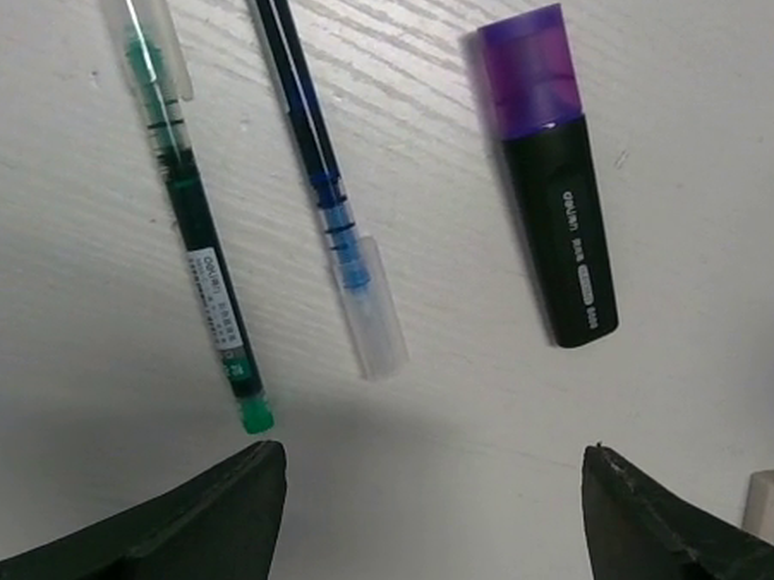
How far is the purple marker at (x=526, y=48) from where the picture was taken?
19.4 cm
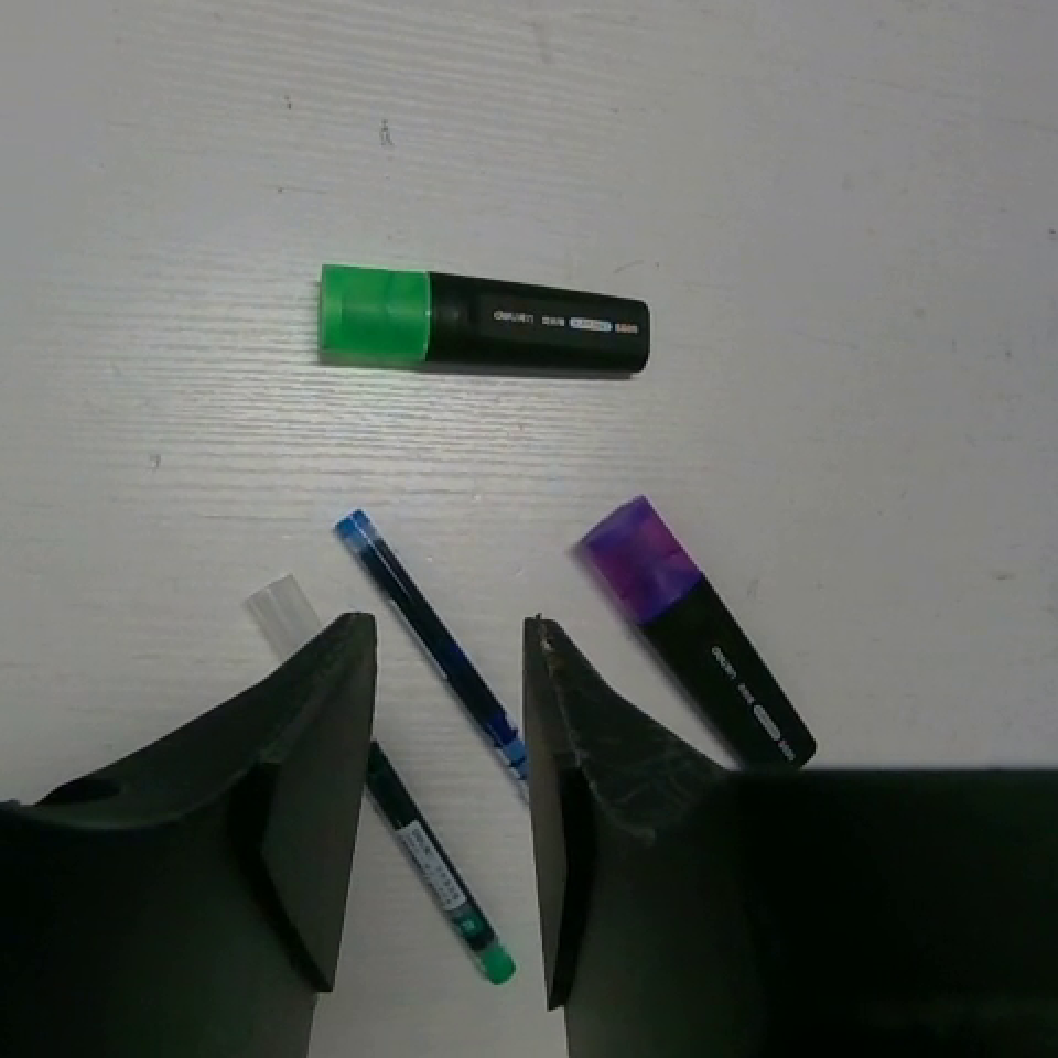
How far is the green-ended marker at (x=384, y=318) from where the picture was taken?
25.7 cm
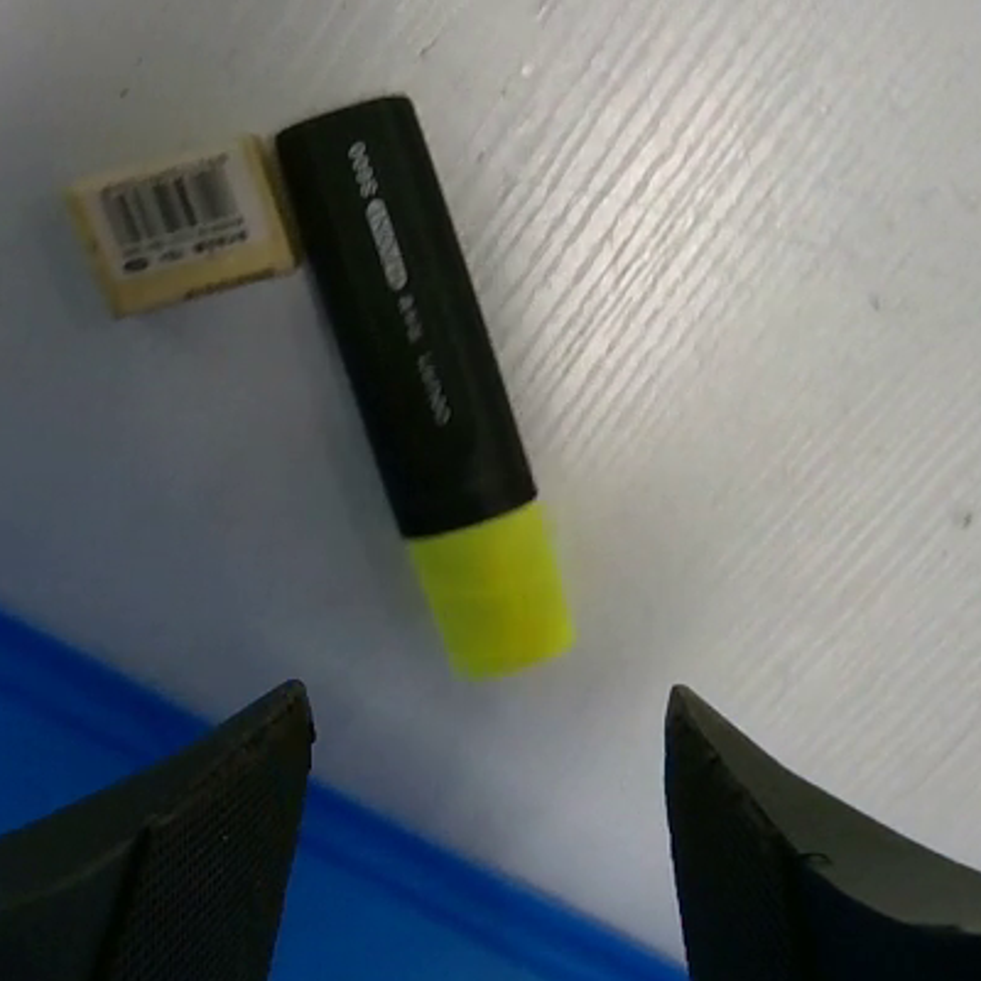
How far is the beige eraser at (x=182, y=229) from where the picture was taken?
15.5 cm
